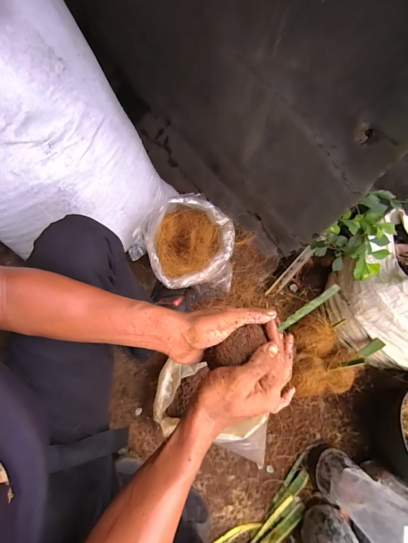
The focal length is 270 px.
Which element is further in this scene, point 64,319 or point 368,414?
point 368,414

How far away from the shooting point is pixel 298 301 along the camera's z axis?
81.6cm

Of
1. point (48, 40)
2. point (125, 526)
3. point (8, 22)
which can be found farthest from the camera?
point (48, 40)

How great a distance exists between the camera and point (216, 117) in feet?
2.24

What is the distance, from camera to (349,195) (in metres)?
0.50

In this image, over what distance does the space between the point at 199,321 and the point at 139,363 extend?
1.593 ft

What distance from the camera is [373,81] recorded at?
37.2 cm

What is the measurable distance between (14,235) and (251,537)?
808mm

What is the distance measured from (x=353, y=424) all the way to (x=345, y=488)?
0.661ft

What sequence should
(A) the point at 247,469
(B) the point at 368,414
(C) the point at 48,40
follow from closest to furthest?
(C) the point at 48,40, (A) the point at 247,469, (B) the point at 368,414

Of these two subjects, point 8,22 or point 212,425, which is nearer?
point 212,425

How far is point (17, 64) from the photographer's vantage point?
0.40 m

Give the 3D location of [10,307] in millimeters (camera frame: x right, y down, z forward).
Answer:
(-219, 39, 294)

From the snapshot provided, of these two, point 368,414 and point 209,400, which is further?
point 368,414

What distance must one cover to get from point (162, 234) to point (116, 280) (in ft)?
0.75

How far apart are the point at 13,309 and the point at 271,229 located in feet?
2.08

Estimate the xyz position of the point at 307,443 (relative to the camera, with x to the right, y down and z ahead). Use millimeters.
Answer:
(238, 398, 700)

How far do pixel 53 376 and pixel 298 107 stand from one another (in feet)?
1.95

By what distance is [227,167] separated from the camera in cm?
76.4

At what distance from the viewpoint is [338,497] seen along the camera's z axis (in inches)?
23.49

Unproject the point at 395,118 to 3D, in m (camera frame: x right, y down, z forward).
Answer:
(0.261, -0.214, 0.374)

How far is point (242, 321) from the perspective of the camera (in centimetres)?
31.6

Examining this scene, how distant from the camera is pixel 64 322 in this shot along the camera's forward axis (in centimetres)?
30.8
